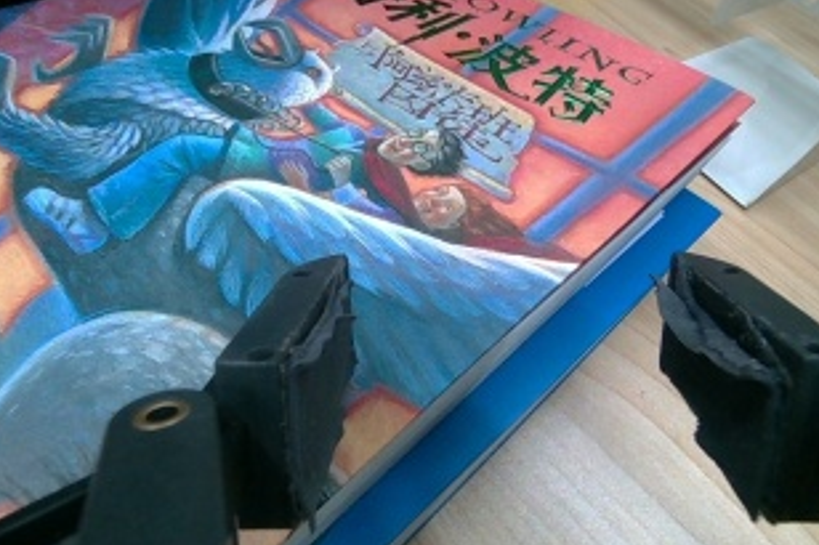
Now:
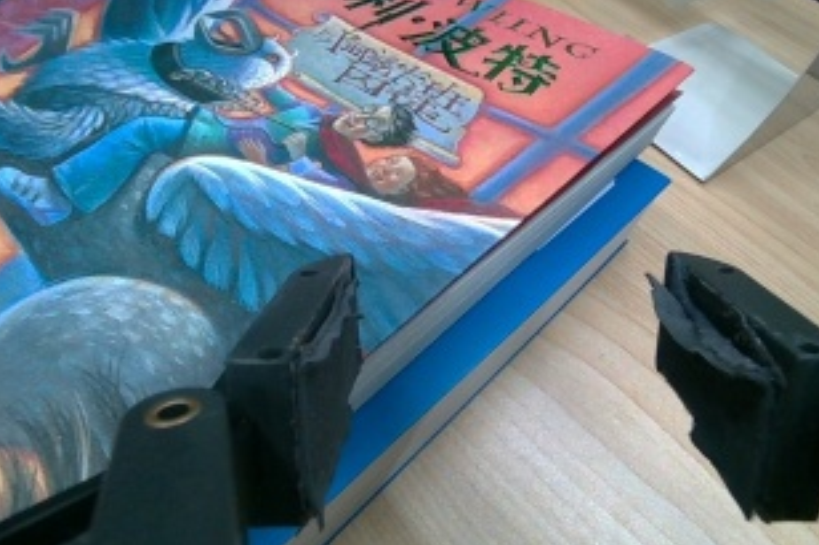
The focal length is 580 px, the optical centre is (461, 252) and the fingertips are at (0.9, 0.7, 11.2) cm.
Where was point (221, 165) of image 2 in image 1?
[262, 190]
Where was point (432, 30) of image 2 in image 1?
[478, 47]
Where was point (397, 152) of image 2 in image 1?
[446, 182]
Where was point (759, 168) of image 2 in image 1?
[801, 194]
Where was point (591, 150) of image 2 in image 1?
[650, 187]
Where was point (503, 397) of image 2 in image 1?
[541, 435]
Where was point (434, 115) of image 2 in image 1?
[484, 142]
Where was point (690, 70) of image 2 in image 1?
[750, 101]
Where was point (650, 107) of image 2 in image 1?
[709, 142]
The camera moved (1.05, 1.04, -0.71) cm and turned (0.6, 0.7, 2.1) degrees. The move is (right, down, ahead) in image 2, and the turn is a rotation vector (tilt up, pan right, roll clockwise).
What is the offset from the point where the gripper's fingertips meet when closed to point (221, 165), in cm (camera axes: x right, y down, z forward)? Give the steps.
Match in image 1: (262, 190)
Lens distortion: small
With the camera's turn undone = (262, 190) rotated by (-0.6, -0.7, -2.1) degrees = (252, 203)
Shift in y = 203 - 165 = 38 px
Pixels from centre = 203 - 252 = -49 px
Depth = (focal length · move down - pixels from centre · move ahead) / shift = (580 · 1.04 - (-49) · (-0.71)) / 38 = (603.2 - 34.79) / 38 = 568.41 / 38 = 15.0 cm
Right of the camera = (x - centre x) · depth / focal length = (221 - 461) · 15.0 / 580 = -6.2 cm
Down from the camera = (y - centre y) · depth / focal length = (165 - 252) · 15.0 / 580 = -2.2 cm
Offset = (right, down, depth) - fingertips = (-6.2, -2.2, 15.0) - (0.9, 0.7, 11.2) = (-7.1, -2.9, 3.8) cm
If I closed now, would that point be between the fingertips? no
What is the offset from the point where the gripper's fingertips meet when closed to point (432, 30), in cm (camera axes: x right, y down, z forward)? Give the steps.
Match in image 1: (478, 47)
Lens distortion: small
With the camera's turn undone = (478, 47) rotated by (-0.6, -0.7, -2.1) degrees = (463, 53)
Shift in x = 463 - 432 = 31 px
Pixels from centre = 463 - 461 = 2 px
Depth = (focal length · move right - pixels from centre · move ahead) / shift = (580 · 1.05 - 2 · (-0.71)) / 31 = (609 - (-1.42)) / 31 = 610.42 / 31 = 19.7 cm
Right of the camera = (x - centre x) · depth / focal length = (432 - 461) · 19.7 / 580 = -1.0 cm
Down from the camera = (y - centre y) · depth / focal length = (30 - 252) · 19.7 / 580 = -7.5 cm
Offset = (right, down, depth) - fingertips = (-1.0, -7.5, 19.7) - (0.9, 0.7, 11.2) = (-1.9, -8.2, 8.5) cm
If I closed now, would that point be between the fingertips? no
